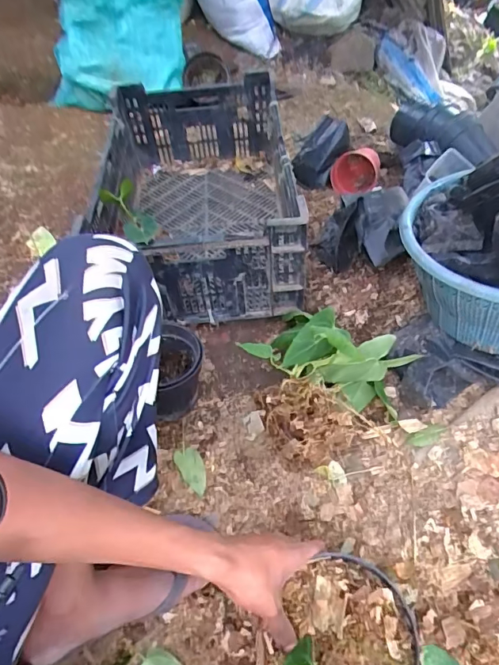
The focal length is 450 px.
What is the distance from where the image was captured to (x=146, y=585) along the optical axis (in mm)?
577

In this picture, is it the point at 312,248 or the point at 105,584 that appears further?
the point at 312,248

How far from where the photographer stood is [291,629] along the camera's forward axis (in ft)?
1.539

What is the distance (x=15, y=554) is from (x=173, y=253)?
1.739 ft

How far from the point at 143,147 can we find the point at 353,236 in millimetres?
604

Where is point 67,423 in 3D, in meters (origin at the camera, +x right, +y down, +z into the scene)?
(-0.169, 0.084, 0.419)

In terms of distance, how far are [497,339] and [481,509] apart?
264 millimetres

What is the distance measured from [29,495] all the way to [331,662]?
0.338 metres

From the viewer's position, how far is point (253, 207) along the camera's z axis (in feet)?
3.661

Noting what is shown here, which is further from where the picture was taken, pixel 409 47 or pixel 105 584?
pixel 409 47

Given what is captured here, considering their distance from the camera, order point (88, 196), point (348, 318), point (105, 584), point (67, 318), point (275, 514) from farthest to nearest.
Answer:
point (88, 196)
point (348, 318)
point (275, 514)
point (105, 584)
point (67, 318)

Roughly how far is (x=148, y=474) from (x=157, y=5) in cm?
154.6

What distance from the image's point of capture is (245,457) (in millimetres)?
740

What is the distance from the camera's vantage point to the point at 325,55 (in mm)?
1957

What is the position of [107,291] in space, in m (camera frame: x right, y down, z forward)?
(-0.135, -0.039, 0.428)

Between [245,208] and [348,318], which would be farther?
[245,208]

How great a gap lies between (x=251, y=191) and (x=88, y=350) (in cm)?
85.2

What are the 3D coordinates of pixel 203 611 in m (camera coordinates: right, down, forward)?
(-0.063, 0.381, 0.616)

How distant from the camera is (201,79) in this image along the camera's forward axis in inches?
60.69

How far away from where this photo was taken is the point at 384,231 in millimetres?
944

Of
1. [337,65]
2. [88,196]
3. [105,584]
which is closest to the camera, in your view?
[105,584]

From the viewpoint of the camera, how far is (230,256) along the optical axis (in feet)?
2.595

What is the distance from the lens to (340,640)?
1.505 feet
